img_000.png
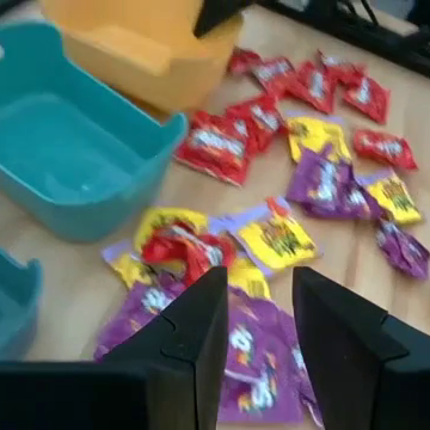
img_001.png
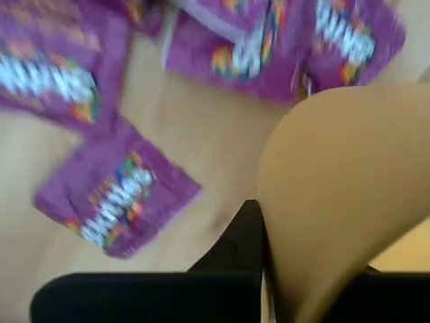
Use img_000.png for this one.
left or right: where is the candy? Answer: Right
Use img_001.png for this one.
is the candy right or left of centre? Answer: Left
